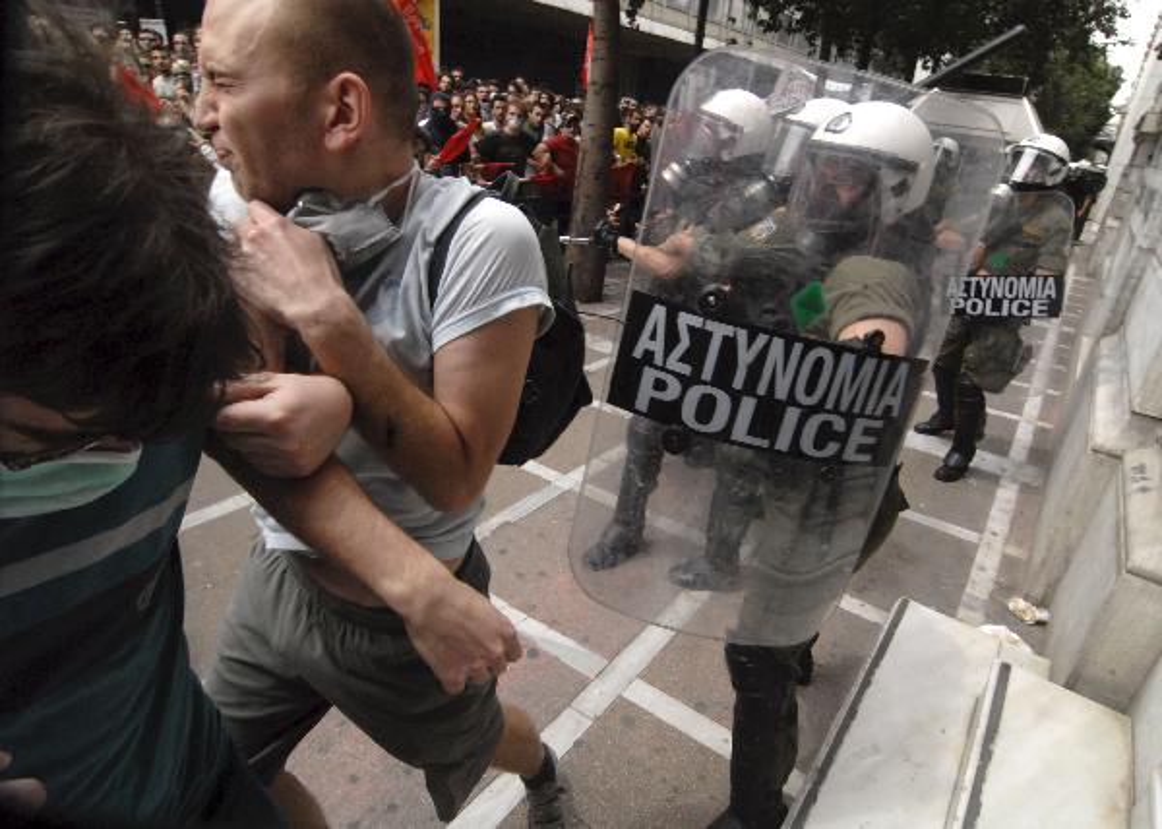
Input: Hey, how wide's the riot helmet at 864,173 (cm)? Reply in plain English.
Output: The breadth of the riot helmet at 864,173 is about 24.2 centimetres.
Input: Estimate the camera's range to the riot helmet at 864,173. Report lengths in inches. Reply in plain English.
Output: The distance from the camera to the riot helmet at 864,173 is 57.0 inches.
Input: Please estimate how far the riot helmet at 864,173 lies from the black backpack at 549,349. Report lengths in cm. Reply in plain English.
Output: A straight line from the riot helmet at 864,173 to the black backpack at 549,349 would be 54.8 centimetres long.
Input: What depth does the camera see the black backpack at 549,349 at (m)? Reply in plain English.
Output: In this image, the depth of the black backpack at 549,349 is roughly 1.429 metres.
